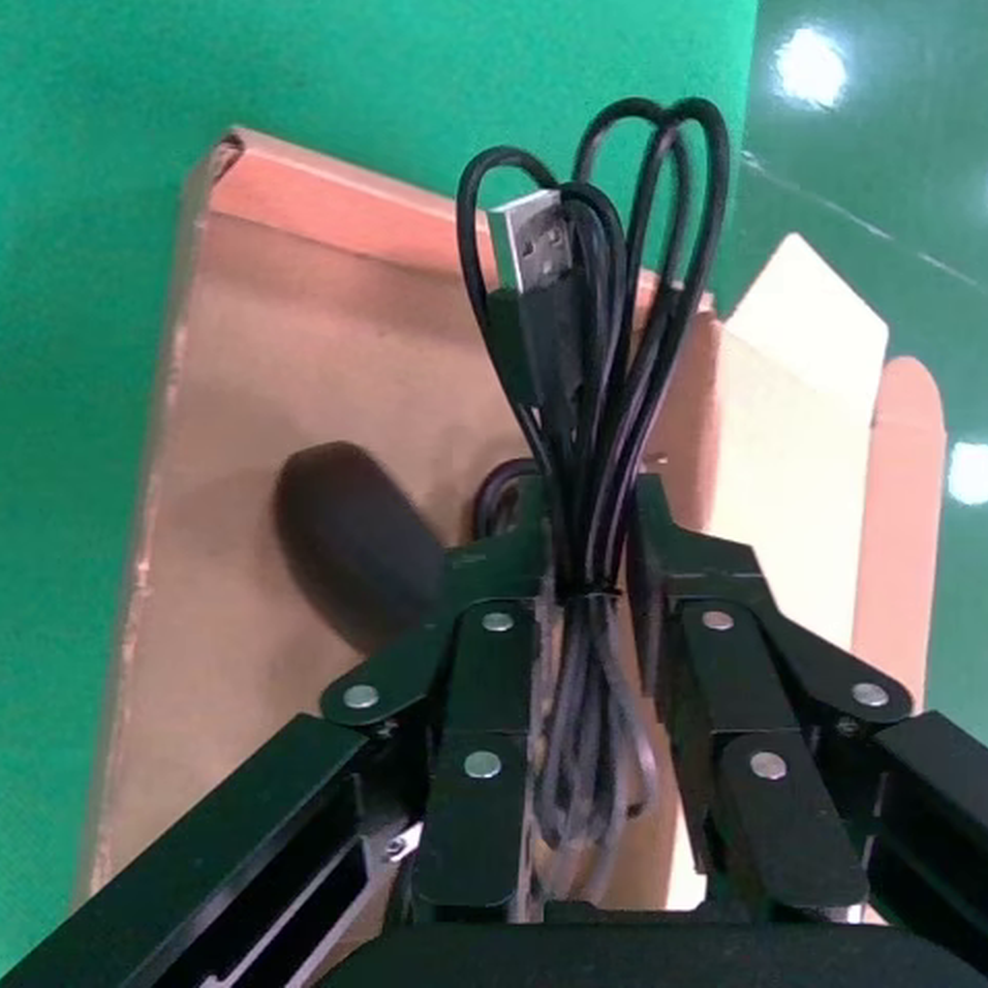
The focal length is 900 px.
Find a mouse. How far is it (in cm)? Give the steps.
Position in the image: (360, 540)
Endpoints: (300, 584), (408, 500)
Size in pixels = √((408 − 300)² + (584 − 500)²) = 137 px
Physical size ≈ 4.3 cm
Depth = focal length × physical size ÷ size in pixels = 900 × 4.3 ÷ 137 = 28.2 cm
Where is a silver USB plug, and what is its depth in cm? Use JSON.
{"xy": [538, 249], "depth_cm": 13.6}
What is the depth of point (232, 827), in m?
0.08
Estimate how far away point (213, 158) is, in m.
0.24
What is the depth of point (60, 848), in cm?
25.0
